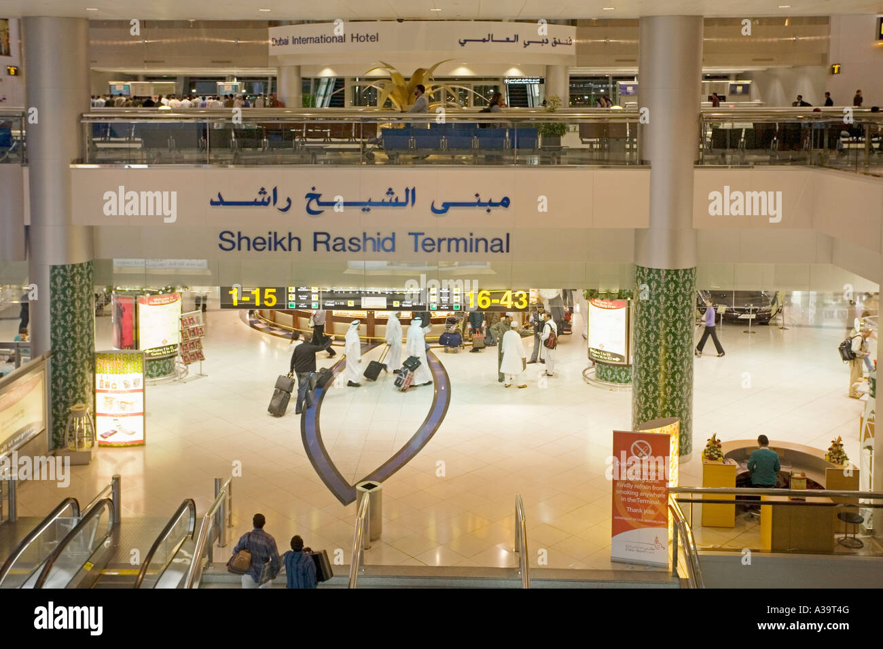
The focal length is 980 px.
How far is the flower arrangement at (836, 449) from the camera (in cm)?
1050.8
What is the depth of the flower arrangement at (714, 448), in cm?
1054.7
